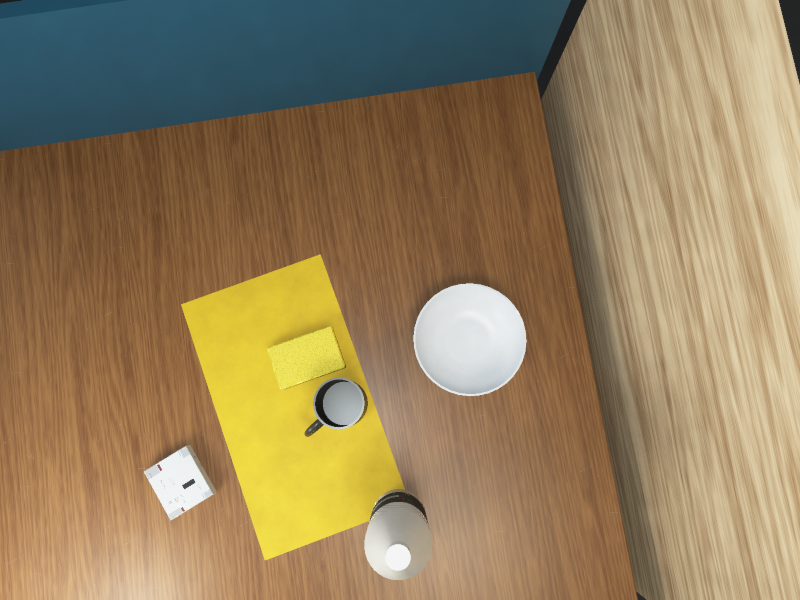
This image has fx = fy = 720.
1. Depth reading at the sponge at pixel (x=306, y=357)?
~1174mm.
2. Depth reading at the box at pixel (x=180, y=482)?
~1144mm.
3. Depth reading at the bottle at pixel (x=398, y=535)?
~888mm.
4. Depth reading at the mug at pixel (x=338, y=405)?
~1183mm.
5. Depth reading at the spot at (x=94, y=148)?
~1252mm.
